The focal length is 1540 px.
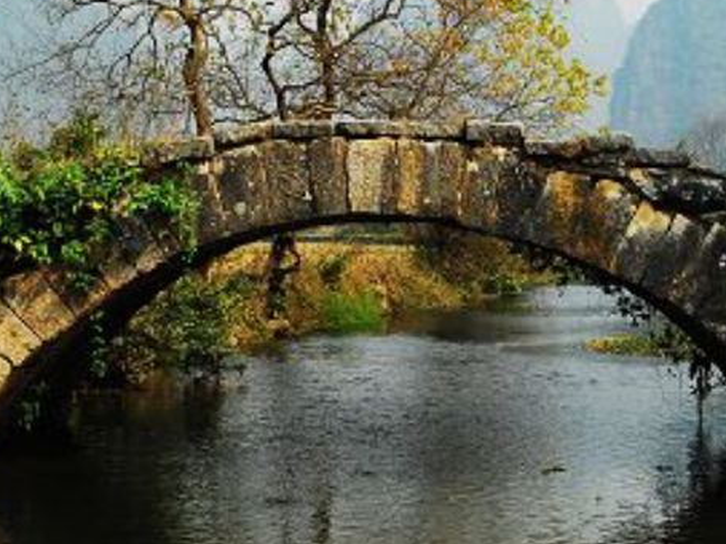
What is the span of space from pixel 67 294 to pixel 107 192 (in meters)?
0.93

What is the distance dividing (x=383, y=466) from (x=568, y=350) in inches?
413

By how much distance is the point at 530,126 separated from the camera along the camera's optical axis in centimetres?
2334

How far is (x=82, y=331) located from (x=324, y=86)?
442 inches

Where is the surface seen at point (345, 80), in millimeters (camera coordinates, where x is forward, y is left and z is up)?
(23544, 271, 2935)

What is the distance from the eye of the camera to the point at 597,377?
19.7 metres

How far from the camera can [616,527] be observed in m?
10.9

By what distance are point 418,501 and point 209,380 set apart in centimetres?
740

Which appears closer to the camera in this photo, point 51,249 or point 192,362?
point 51,249

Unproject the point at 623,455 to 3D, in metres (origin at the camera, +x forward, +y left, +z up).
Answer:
(13.85, -2.31, -1.63)

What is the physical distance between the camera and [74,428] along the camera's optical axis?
50.6 feet

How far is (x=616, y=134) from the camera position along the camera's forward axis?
1194cm

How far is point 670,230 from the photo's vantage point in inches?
455

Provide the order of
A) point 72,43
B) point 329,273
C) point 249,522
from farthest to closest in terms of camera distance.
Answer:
point 329,273
point 72,43
point 249,522

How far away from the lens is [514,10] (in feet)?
78.2

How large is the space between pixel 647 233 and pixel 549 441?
3537mm

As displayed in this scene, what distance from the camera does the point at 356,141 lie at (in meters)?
11.8

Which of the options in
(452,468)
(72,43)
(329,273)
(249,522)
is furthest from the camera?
(329,273)

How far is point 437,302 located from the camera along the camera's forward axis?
32.6 m

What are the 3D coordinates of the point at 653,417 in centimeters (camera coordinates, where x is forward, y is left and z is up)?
(1626, -303, -152)

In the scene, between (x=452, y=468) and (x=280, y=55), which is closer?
(x=452, y=468)

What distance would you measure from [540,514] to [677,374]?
9.10 m

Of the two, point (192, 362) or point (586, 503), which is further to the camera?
point (192, 362)
